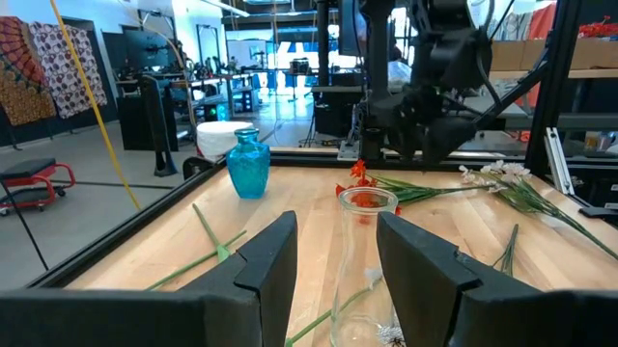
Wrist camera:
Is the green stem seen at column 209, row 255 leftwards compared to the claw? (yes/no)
Yes
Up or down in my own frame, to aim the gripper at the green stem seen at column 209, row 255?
Down
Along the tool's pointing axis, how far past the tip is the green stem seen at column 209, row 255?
262mm
